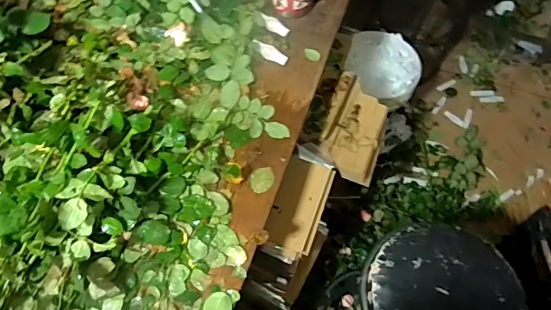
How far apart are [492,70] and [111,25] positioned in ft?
5.482

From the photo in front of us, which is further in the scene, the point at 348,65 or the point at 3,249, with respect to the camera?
the point at 348,65

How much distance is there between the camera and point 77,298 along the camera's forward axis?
0.623 metres

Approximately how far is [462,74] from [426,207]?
2.399 ft

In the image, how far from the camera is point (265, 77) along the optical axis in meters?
0.890

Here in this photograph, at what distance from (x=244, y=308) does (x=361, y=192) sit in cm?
63.7

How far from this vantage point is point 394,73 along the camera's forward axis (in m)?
1.489

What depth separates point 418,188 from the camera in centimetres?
164.0

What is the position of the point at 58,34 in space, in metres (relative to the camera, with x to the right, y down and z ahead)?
(-0.493, -0.273, 0.896)

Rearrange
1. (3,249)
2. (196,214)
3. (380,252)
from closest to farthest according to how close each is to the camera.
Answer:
(3,249)
(196,214)
(380,252)

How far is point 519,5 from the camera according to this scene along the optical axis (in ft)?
6.744

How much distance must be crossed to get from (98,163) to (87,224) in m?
0.102

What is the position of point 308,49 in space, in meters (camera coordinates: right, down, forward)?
(0.068, -0.231, 0.932)

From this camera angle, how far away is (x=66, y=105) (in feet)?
2.387

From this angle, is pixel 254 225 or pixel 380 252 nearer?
pixel 254 225

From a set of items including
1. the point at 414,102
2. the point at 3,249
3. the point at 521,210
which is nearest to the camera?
the point at 3,249

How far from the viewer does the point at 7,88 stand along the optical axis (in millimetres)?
705

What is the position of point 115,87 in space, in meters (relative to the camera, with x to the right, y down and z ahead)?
(-0.308, -0.130, 0.764)

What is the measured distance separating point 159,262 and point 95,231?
0.122 metres

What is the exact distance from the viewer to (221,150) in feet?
2.624

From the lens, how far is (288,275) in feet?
3.283

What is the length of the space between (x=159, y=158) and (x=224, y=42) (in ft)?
1.051

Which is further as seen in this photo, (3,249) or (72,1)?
(72,1)
